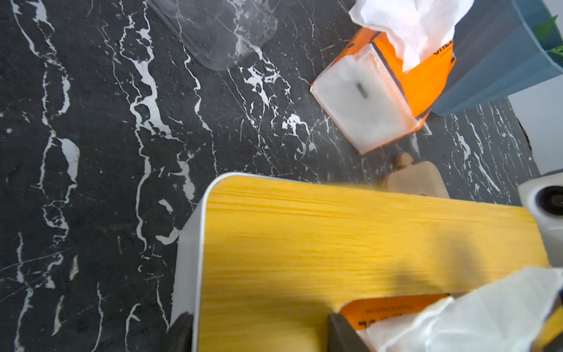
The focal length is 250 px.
Question: Report the depth difference of the point at [381, 33] with respect to the orange tissue paper pack seen at [356, 312]. A rough figure will do. Reply in plain English.
Answer: 0.13 m more distance.

Question: Need depth of the point at [334, 37] from the camera. A rough figure will do. Reply in plain English.
Answer: Roughly 0.31 m from the viewpoint.

Question: Which object, the point at [528, 62] or the yellow wooden lid seen at [338, 240], has more distance to the camera? Reply in plain English.
Answer: Probably the point at [528, 62].

Question: What's the camera depth reading for the white tissue seen at [482, 327]? A rough figure will do. Reply in plain English.
Answer: Roughly 0.09 m.

Question: Relative to the camera, is the point at [377, 19] farther off than the point at [285, 7]? (yes/no)
Answer: No.

Question: Estimate depth: the point at [130, 80]. A rough figure will do. Reply in plain English.
Answer: Looks like 0.17 m.

Question: Work out how far the point at [333, 37] is from the camera's viewpoint. A rough figure will do. Reply in plain English.
Answer: It's roughly 0.31 m from the lens.

